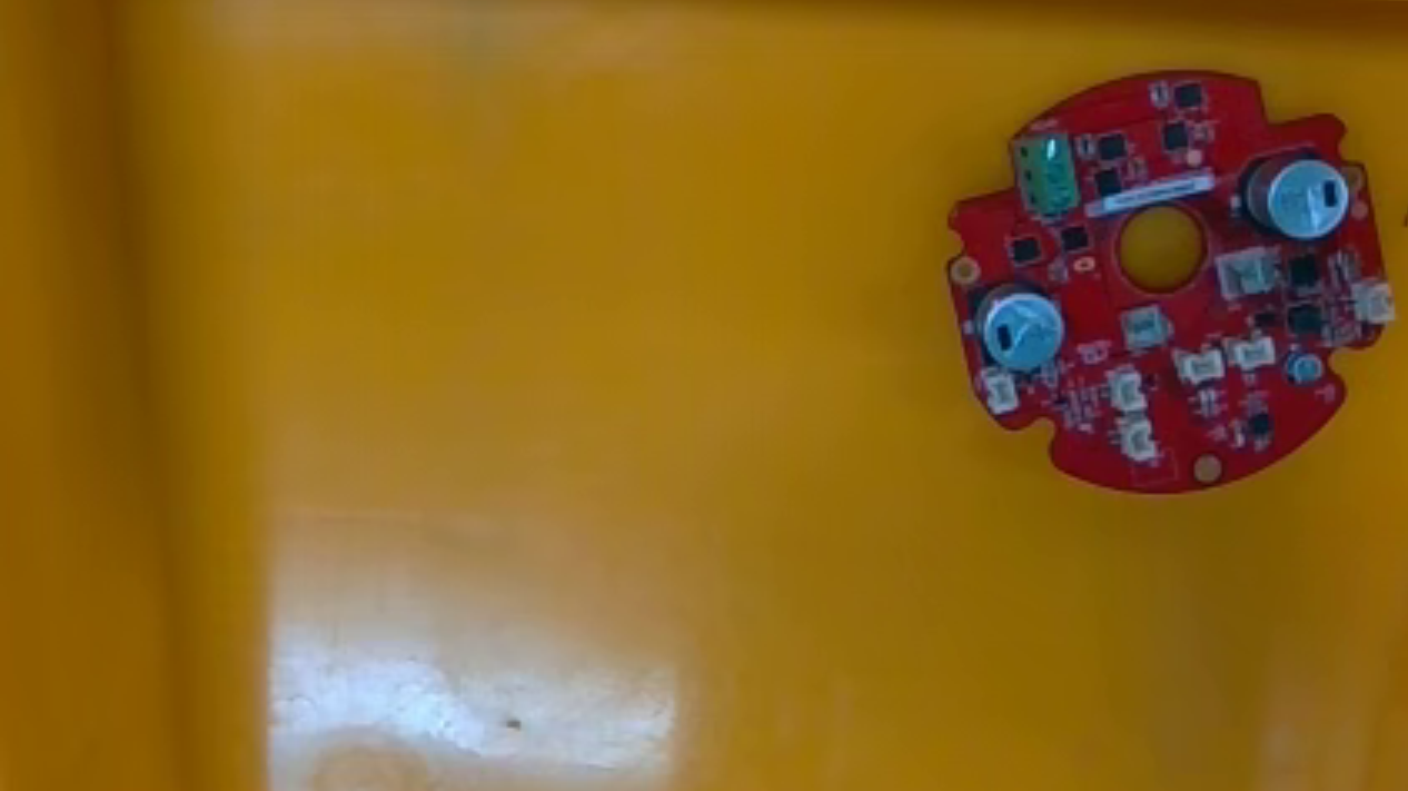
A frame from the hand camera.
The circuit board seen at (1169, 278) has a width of 0.091 m.
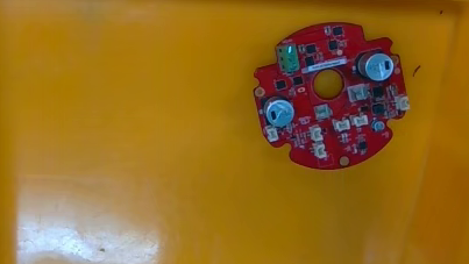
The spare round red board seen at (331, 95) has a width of 0.091 m.
